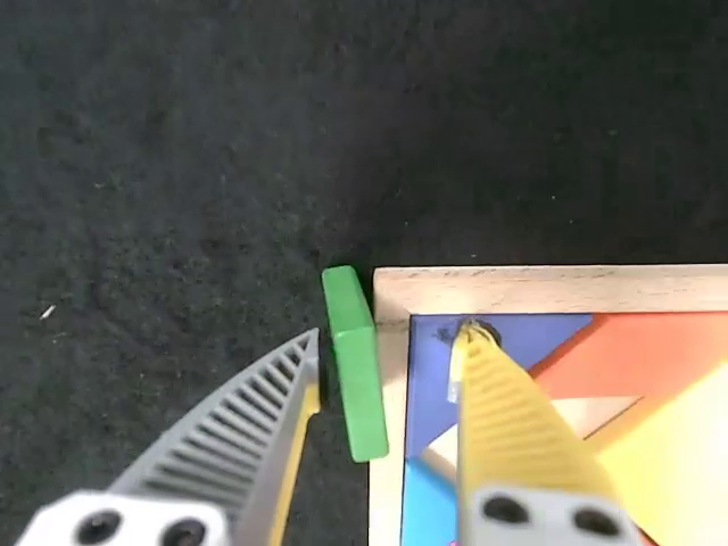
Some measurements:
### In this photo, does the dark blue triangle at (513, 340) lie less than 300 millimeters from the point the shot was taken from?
yes

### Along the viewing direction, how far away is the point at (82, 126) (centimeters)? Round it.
The camera is 12 centimeters from the point at (82, 126).

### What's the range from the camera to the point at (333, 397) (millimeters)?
The camera is 150 millimeters from the point at (333, 397).

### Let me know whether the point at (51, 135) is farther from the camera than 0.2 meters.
no

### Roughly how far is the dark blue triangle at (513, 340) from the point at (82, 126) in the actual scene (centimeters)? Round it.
About 12 centimeters, straight-line.

